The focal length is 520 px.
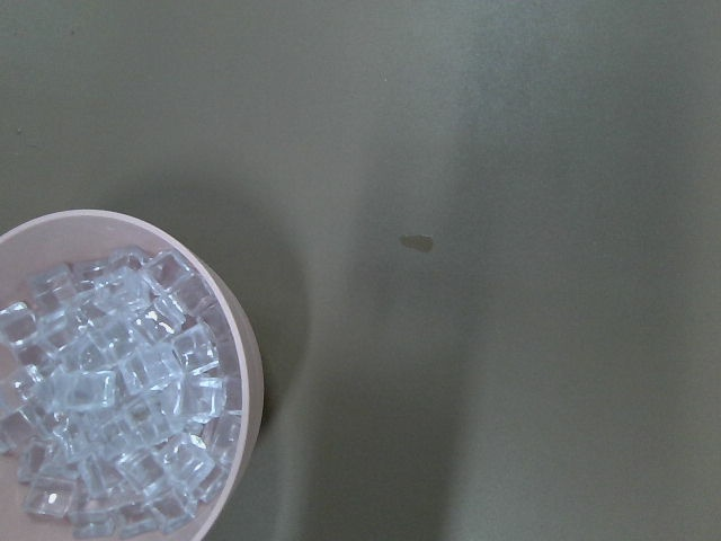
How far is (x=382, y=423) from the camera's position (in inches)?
13.23

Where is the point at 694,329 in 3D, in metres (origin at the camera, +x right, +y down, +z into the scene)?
(0.198, 0.036, 0.309)

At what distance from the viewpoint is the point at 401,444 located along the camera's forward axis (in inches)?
13.08

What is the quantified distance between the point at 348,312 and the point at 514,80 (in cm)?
19.0

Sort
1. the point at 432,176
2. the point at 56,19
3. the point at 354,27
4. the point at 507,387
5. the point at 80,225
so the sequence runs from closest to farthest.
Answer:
the point at 80,225 → the point at 507,387 → the point at 432,176 → the point at 354,27 → the point at 56,19

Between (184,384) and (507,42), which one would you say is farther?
(507,42)

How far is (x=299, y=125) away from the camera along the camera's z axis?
37.1 centimetres

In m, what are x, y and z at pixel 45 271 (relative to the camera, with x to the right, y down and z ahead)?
(-0.199, 0.001, 0.328)

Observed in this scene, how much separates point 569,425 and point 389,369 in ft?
0.375

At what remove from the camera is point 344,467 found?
0.337m

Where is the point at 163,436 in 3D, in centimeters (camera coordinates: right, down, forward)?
(-11.5, 9.7, 30.2)

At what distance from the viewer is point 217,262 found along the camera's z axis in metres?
0.371

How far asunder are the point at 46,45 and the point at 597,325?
18.38 inches

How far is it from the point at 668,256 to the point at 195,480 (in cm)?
31.1

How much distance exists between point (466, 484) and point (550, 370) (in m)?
0.087

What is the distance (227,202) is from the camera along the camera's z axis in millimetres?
375

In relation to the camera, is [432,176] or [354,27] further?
[354,27]

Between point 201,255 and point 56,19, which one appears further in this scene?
point 56,19

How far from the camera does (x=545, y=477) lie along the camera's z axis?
314 mm

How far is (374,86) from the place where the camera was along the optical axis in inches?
14.35

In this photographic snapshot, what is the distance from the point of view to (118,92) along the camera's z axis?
403 millimetres

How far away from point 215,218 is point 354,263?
0.108 meters

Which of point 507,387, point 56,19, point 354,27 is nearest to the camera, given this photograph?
point 507,387
